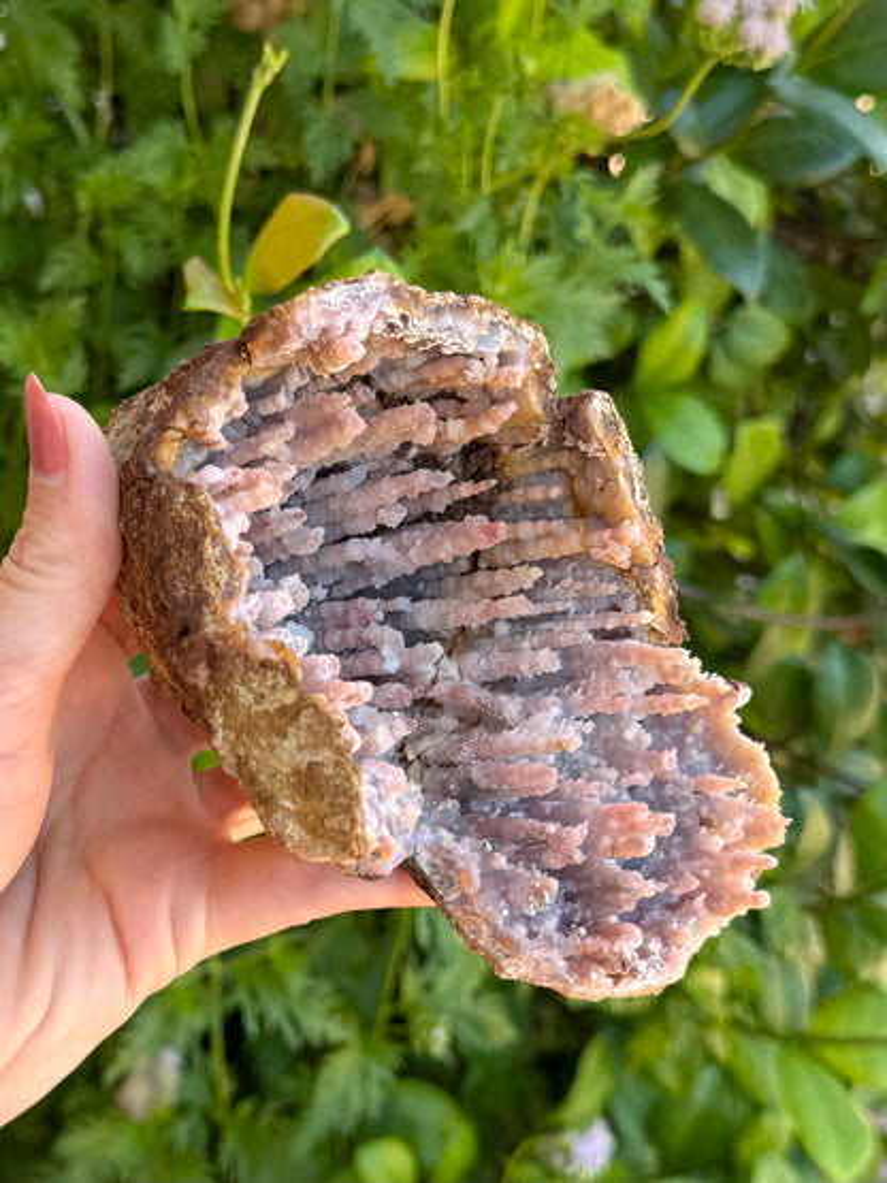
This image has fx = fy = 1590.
Edge to edge, how wide is the rock specimen? [metres] Leave out the unit.
Answer:
0.097
How long is the rock specimen at its longest point? [metres] Leave out the unit.
Answer:
0.148
The plant stem at (237, 152) — depth? [metres] Leave out the unit.
Answer:
0.338
